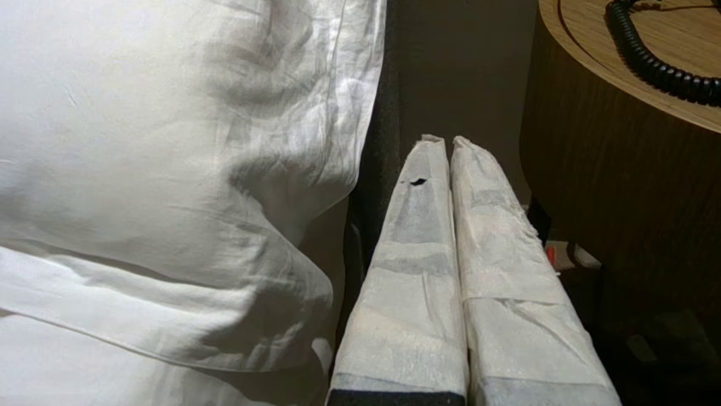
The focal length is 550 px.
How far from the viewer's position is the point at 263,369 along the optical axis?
314 mm

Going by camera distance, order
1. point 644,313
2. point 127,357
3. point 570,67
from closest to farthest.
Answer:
point 127,357 → point 570,67 → point 644,313

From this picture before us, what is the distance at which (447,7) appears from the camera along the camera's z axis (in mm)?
730

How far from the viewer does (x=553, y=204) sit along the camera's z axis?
0.472 m

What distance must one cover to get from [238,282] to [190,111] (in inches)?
3.52

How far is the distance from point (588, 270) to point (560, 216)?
0.507 metres

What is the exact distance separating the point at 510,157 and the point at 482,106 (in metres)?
0.117

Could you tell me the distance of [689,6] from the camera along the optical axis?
0.452m

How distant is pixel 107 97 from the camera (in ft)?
0.920

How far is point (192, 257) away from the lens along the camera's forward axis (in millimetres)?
278

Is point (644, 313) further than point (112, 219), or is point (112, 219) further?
point (644, 313)

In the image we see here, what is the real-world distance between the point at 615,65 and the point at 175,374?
34.0cm

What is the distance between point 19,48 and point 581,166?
1.213ft

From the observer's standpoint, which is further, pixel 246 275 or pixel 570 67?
pixel 570 67

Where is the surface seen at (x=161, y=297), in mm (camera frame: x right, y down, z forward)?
(-96, 46, 282)

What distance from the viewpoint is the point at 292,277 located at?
317 millimetres

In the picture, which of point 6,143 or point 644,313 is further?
point 644,313

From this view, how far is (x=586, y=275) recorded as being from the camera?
0.908 metres

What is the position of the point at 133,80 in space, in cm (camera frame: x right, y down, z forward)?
(-11.3, -6.2, 28.6)

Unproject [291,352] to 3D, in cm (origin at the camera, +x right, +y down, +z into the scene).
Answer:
(-4.0, 8.9, 33.7)

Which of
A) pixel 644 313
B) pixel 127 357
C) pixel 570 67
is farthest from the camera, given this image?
pixel 644 313

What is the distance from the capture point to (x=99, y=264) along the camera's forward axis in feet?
0.933

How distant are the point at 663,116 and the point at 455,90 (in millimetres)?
501
